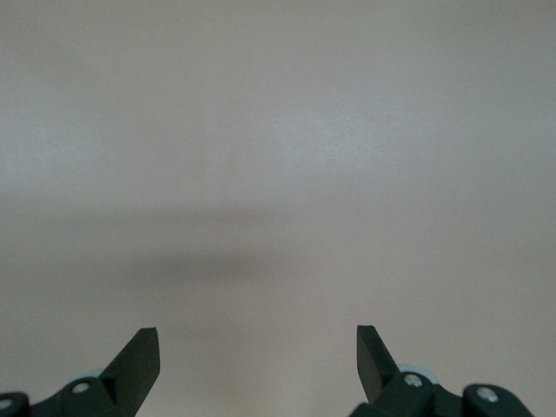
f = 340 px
- Not the pixel distance, the real one: how far is the point at <125, 286> from the point at <97, 175>?
- 20.7 cm
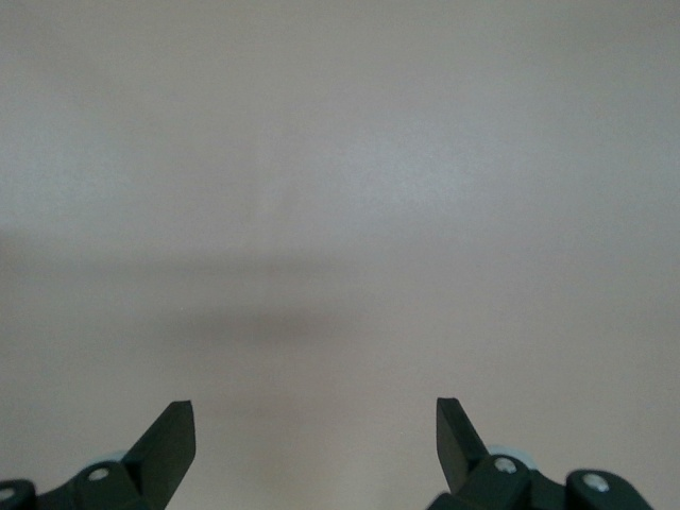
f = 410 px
- Not the pixel distance, the real one: how far is the point at <242, 489> from the point at <35, 211>?
- 52.6 cm
